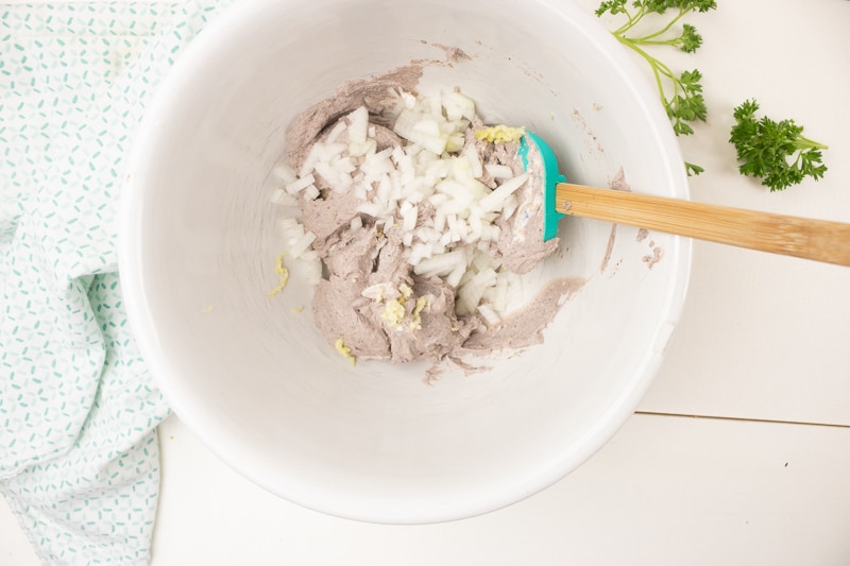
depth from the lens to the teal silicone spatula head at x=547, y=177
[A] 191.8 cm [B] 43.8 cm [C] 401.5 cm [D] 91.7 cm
B
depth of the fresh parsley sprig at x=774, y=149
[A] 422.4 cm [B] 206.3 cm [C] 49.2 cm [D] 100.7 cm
C
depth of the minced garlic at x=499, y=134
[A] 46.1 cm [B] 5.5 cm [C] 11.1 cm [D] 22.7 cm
A
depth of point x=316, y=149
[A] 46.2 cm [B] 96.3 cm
A
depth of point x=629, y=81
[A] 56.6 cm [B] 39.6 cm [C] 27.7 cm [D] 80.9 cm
B
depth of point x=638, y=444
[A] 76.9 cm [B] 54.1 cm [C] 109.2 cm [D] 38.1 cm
B
